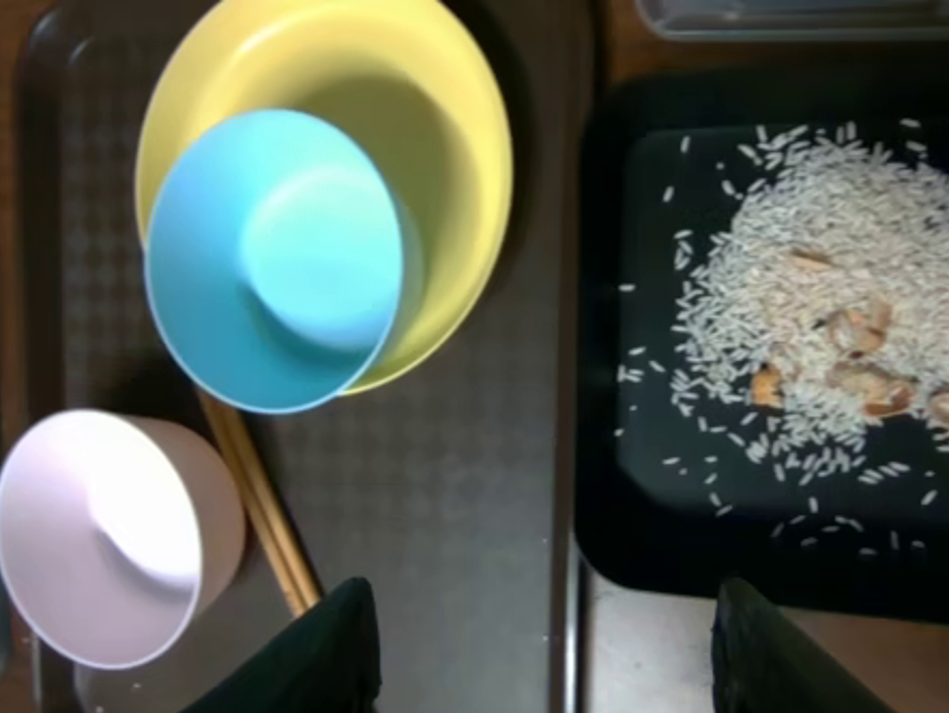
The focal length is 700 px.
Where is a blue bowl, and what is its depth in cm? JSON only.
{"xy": [278, 237], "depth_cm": 31.6}
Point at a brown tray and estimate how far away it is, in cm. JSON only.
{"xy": [411, 469], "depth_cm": 32.0}
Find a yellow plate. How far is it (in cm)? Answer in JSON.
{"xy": [368, 63], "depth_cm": 30.3}
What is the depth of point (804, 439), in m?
0.272
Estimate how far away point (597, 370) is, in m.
0.276
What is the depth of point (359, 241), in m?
0.307
